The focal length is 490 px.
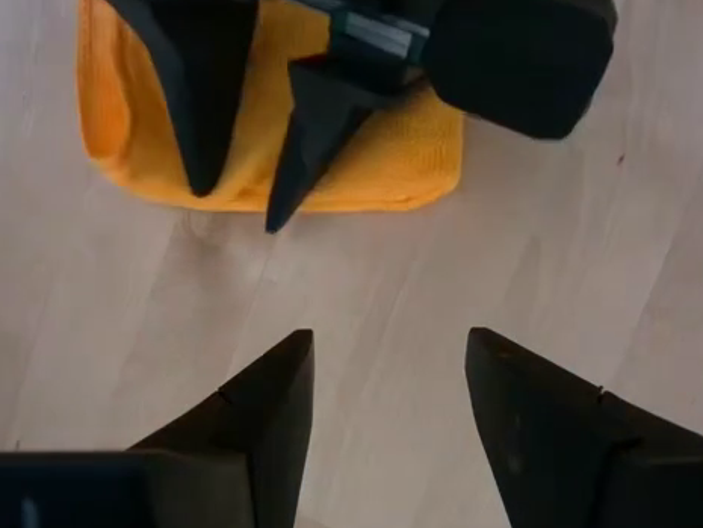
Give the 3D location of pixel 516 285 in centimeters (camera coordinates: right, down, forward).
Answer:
(6.3, 0.8, 18.9)

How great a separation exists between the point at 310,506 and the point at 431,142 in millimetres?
155

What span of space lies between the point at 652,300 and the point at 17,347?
275mm

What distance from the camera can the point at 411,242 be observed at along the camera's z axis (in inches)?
7.72

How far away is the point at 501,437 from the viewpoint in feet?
0.28

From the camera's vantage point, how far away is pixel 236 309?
0.21m

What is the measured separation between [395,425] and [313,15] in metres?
0.17

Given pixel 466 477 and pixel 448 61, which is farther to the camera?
pixel 466 477

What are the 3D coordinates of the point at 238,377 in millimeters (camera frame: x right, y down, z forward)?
(-19, 18, 79)

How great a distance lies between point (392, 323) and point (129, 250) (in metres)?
0.12

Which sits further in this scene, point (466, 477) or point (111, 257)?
point (111, 257)

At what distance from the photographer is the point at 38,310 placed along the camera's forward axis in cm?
22.5

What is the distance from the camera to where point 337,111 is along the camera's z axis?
148mm

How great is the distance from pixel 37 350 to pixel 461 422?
7.71 inches

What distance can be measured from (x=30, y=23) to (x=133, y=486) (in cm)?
26.8

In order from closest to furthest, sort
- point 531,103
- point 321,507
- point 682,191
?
1. point 531,103
2. point 682,191
3. point 321,507

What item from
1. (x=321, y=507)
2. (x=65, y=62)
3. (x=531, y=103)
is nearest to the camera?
(x=531, y=103)

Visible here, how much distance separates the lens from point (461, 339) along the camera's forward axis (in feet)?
0.63

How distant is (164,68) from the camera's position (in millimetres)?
159

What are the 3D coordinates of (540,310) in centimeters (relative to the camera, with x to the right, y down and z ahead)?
(7.2, 1.8, 18.8)

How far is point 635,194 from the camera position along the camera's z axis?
0.18 meters

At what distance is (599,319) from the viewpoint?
185 mm
